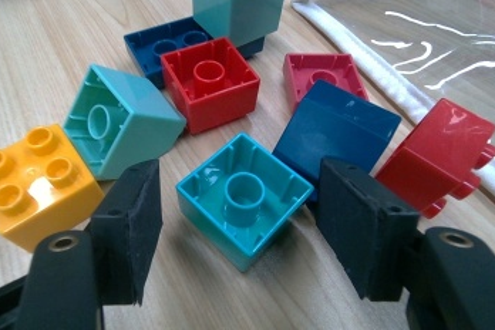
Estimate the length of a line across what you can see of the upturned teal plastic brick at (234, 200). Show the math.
True size ≈ 3.5 cm
Endpoints: (205, 235), (273, 155)
Apparent size = √((273 - 205)² + (235 - 155)²) = 105 px
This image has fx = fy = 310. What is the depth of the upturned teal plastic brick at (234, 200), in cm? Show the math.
Distance from the camera = focal length × true size / apparent size = 310 × 3.5 / 105 = 10.3 cm
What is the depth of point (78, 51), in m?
0.167
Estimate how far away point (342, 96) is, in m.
0.107
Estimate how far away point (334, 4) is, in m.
0.194
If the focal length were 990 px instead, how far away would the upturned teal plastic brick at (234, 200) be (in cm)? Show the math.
Distance from the camera = focal length × true size / apparent size = 990 × 3.5 / 105 = 33.0 cm
